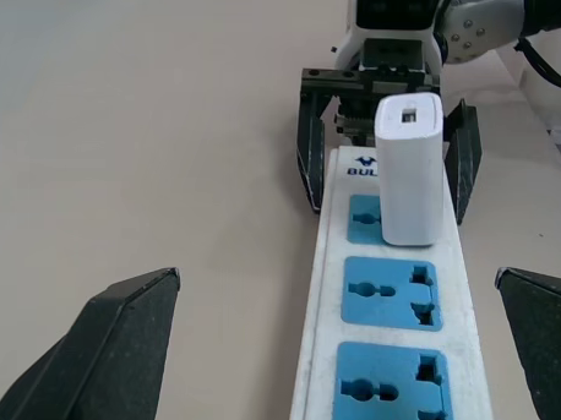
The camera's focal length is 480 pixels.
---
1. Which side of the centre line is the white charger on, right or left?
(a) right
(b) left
(a)
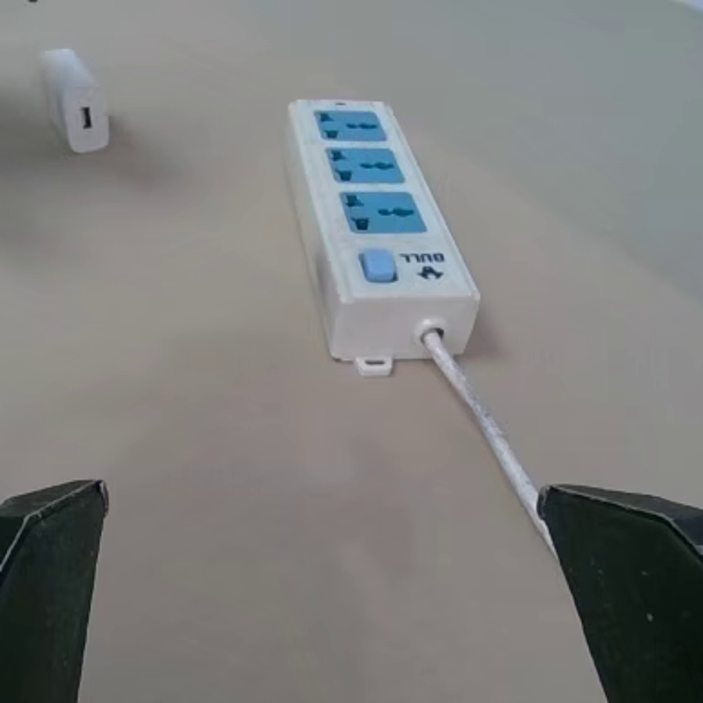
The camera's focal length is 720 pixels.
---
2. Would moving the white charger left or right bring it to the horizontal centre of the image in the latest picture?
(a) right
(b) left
(a)
